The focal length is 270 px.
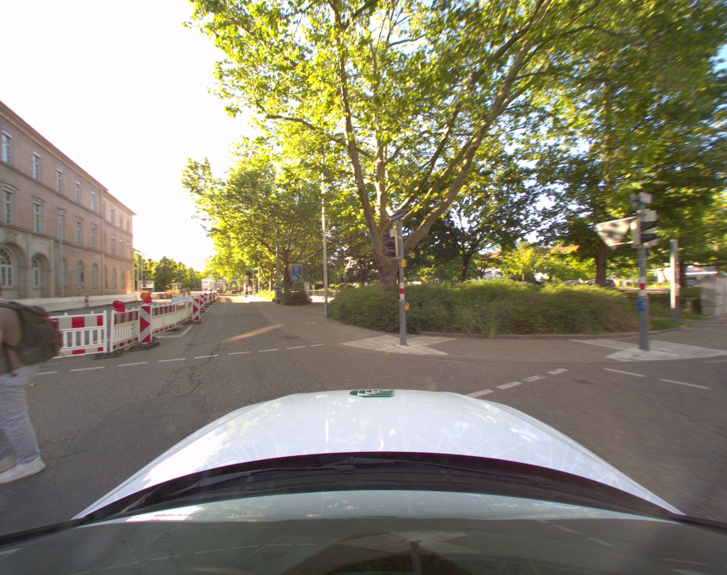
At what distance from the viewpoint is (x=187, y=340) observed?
8.54 m

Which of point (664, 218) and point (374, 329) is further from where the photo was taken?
point (664, 218)

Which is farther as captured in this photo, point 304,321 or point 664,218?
point 664,218

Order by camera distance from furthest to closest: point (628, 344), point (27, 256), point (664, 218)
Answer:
point (27, 256), point (664, 218), point (628, 344)

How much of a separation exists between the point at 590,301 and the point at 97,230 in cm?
4459

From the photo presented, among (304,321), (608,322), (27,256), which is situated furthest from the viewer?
(27,256)

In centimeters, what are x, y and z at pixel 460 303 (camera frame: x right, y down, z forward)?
(321, 61, 953)

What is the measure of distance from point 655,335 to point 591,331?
5.34ft

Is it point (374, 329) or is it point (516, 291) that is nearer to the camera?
point (374, 329)

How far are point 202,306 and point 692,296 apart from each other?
2294 centimetres

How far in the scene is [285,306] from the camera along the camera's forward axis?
2188cm

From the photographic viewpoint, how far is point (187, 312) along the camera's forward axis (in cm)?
1280

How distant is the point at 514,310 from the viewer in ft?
26.9

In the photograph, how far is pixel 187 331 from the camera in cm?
1039

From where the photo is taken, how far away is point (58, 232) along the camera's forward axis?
2398 cm

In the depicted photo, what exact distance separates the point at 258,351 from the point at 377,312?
13.1ft

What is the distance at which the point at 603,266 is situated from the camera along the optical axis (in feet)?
44.7

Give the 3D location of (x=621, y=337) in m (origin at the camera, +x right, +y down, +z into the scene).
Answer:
(6.76, 1.35, 7.29)

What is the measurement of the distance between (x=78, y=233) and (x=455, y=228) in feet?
123

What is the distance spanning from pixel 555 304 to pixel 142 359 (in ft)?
35.9

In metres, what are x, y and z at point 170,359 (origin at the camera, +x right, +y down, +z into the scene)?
(-4.53, 1.66, 6.22)

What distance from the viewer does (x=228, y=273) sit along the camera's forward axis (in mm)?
56549

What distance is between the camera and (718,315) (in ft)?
35.0
